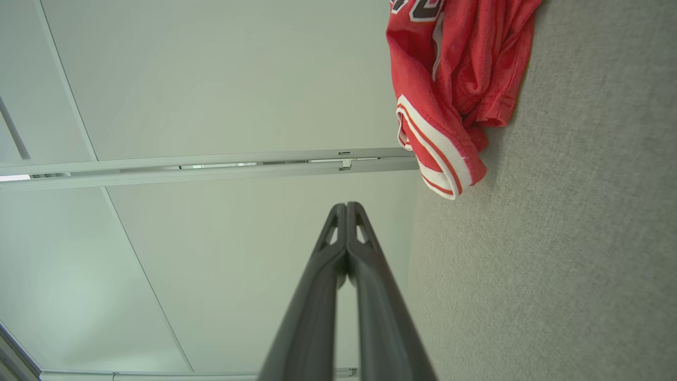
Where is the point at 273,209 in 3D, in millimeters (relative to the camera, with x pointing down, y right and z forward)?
(53, -160, 651)

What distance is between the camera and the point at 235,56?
506 millimetres

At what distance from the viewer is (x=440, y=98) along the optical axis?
187mm

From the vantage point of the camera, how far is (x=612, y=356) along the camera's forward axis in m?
0.11

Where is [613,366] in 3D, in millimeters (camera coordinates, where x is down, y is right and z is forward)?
(82, 127, 110)

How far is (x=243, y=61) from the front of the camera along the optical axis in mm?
509

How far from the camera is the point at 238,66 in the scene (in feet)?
1.68

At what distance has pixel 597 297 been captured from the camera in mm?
119

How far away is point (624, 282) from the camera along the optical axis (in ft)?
0.34

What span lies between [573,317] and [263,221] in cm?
61.1

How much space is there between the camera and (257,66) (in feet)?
1.68

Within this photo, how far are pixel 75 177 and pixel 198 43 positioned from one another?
450mm

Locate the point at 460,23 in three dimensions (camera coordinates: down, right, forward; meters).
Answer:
(-0.101, 0.076, 0.156)

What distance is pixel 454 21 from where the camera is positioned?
0.514 feet
